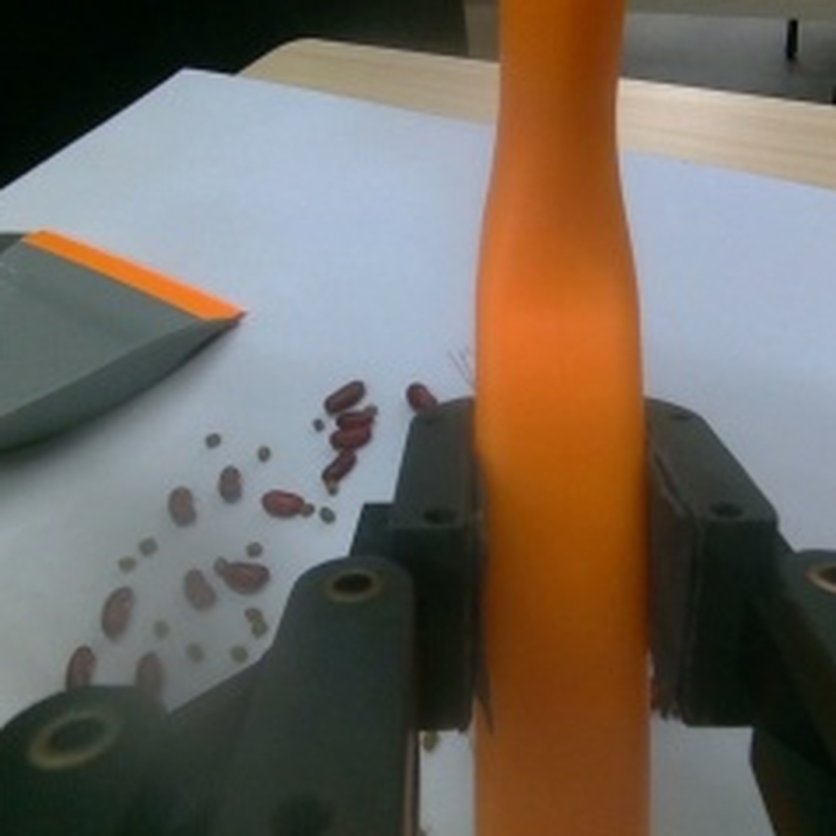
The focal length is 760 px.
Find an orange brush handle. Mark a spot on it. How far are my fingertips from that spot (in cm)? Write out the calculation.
Where the fingertips would meet: pixel (541, 459), depth ≈ 11.2 cm
Orange brush handle: pixel (561, 743), depth ≈ 8.3 cm
Forward = object depth − fingertip depth = 8.3 − 11.2 = -2.9 cm
Right of the fingertips ≈ 0.0 cm
Down from the fingertips ≈ 3.0 cm
Straight-line distance = √(forward² + right² + down²) = √((-2.9)² + 0.0² + 3.0²) = 4.2 cm
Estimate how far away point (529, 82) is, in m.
0.088
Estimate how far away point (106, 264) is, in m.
0.386
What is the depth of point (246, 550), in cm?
25.6
